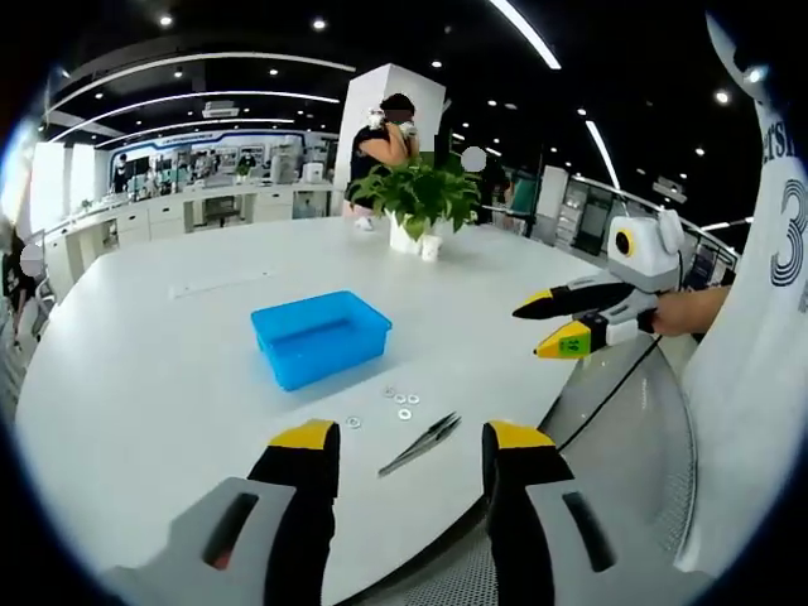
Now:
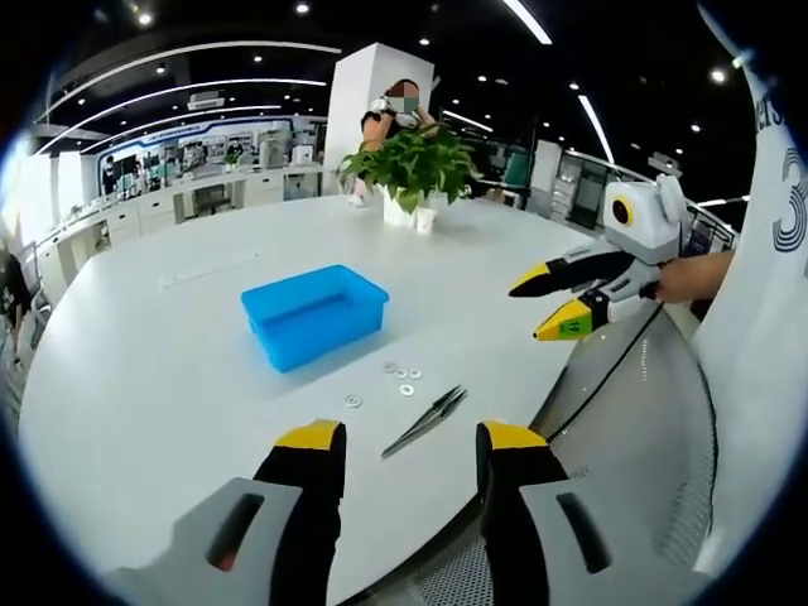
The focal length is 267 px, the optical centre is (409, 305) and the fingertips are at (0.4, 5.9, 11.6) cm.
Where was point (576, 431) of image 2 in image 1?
[570, 455]
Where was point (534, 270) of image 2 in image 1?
[538, 294]
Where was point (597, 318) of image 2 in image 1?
[596, 340]
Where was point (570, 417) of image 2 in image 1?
[562, 441]
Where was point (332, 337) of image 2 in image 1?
[337, 361]
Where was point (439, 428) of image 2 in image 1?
[434, 451]
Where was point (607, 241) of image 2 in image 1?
[609, 273]
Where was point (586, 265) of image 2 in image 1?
[588, 292]
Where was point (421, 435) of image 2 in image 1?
[416, 456]
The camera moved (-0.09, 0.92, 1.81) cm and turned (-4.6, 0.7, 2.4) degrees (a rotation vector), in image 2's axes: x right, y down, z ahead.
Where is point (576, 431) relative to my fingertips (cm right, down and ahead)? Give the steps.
In image 1: (570, 455)
Lens distortion: too large to triangulate
Estimated depth ≈ 22.3 cm
Right of the camera ≈ 18.0 cm
Down from the camera ≈ 13.6 cm
From the fingertips = (right, down, depth) − fingertips = (18.0, 13.6, 22.3) − (0.4, 5.9, 11.6) = (17.6, 7.7, 10.7) cm
Between the fingers? no
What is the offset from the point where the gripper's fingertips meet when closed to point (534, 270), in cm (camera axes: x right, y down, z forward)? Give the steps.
In image 1: (538, 294)
Lens distortion: too large to triangulate
Estimated depth ≈ 24.1 cm
Right of the camera ≈ 12.3 cm
Down from the camera ≈ -3.4 cm
From the fingertips = (right, down, depth) − fingertips = (12.3, -3.4, 24.1) − (0.4, 5.9, 11.6) = (11.9, -9.3, 12.5) cm
Between the fingers? no
